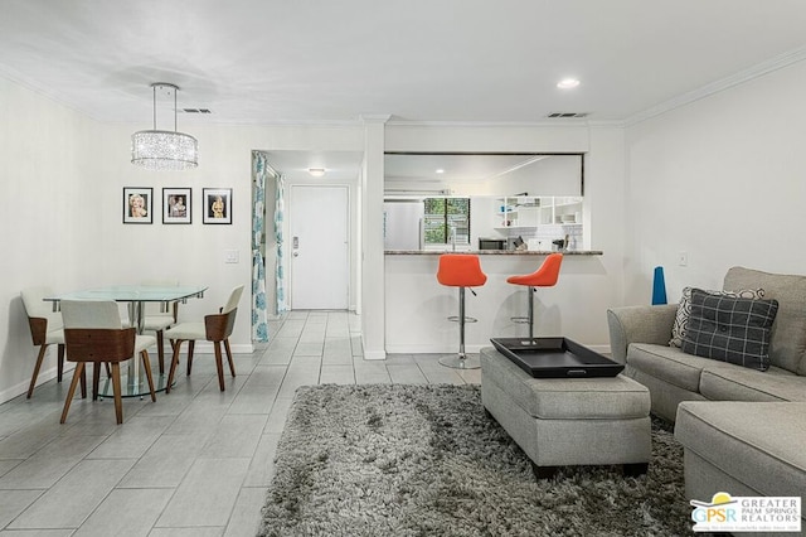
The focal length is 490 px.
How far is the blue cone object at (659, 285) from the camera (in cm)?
450.0
